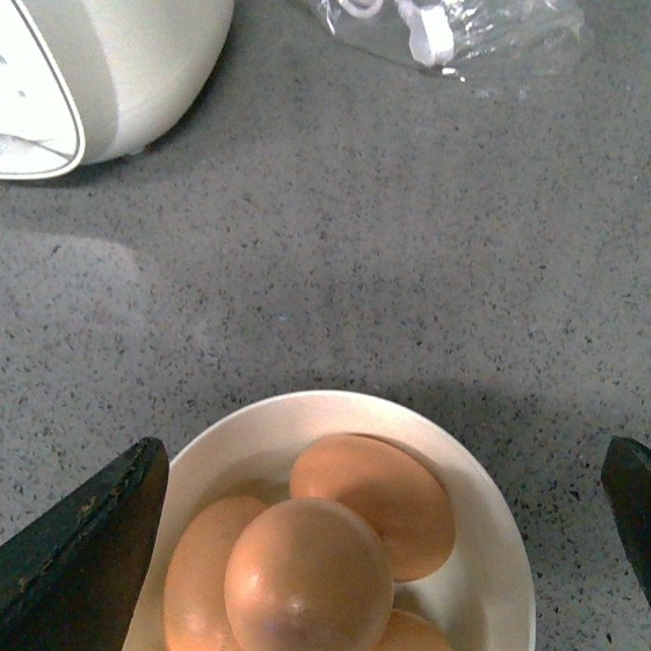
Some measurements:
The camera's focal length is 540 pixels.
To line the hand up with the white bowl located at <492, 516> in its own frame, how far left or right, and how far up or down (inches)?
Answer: right by 1.6 inches; down by 2.2 inches
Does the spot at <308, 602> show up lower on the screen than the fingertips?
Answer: yes
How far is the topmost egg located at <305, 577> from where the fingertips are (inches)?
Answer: 1.5 inches
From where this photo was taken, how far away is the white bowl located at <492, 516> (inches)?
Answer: 6.2 inches
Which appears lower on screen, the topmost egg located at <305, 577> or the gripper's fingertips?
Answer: the topmost egg located at <305, 577>
